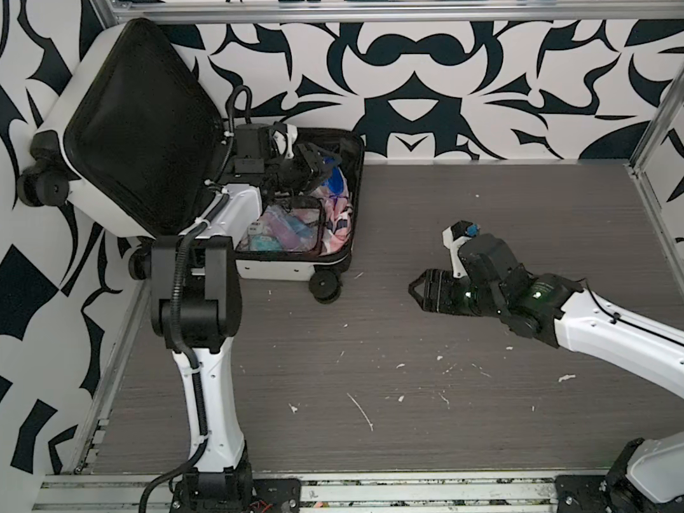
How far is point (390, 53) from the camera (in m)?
1.062
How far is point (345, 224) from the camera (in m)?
1.003
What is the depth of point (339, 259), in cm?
95.9
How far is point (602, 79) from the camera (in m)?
1.112
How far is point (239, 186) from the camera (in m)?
0.752
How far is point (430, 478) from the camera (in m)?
0.788
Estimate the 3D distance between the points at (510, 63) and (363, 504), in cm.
92.1
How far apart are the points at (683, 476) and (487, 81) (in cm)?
83.3
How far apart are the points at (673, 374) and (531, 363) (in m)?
0.442
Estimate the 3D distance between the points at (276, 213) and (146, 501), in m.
0.540
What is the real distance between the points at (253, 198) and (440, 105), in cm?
57.9
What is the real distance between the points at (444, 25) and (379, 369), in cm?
70.7
